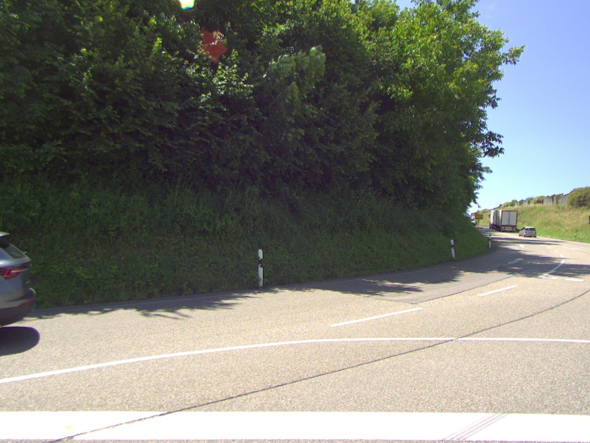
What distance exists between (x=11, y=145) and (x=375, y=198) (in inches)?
651

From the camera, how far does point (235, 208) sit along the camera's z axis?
1395 centimetres

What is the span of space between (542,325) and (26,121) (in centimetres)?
1232

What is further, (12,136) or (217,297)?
(12,136)

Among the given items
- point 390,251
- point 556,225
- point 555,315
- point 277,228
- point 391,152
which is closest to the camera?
point 555,315

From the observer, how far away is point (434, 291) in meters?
10.8

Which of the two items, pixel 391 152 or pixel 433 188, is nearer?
pixel 391 152

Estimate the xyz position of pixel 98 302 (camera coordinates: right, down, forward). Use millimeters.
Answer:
(-4130, 1628, 8346)

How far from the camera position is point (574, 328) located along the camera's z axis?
22.9ft

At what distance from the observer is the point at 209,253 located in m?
12.2

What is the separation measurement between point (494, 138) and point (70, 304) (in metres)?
21.3

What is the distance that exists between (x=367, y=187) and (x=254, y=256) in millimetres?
10319

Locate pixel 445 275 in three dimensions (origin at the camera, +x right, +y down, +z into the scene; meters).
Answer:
(5.04, 1.77, 14.20)

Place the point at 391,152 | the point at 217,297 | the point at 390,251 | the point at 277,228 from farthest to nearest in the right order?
the point at 391,152 → the point at 390,251 → the point at 277,228 → the point at 217,297

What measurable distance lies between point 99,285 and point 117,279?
0.50 metres

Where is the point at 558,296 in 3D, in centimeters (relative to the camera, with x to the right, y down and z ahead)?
(632, 175, 1033)

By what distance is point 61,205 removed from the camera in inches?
406

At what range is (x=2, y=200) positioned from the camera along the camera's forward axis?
945 cm

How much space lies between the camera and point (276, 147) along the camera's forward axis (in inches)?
630

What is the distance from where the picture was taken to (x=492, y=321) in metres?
7.38

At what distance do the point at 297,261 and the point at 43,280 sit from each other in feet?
30.2

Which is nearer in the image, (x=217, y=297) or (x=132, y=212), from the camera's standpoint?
(x=217, y=297)

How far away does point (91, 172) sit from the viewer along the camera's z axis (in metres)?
11.8
